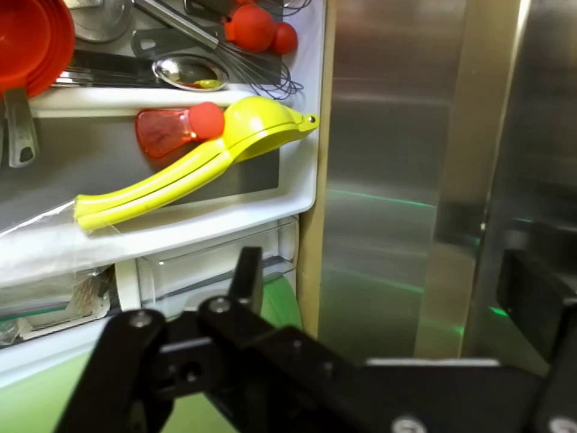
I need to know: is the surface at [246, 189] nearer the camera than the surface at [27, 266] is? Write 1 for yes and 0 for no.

0

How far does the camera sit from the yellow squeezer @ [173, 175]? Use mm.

385

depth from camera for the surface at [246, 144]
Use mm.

393

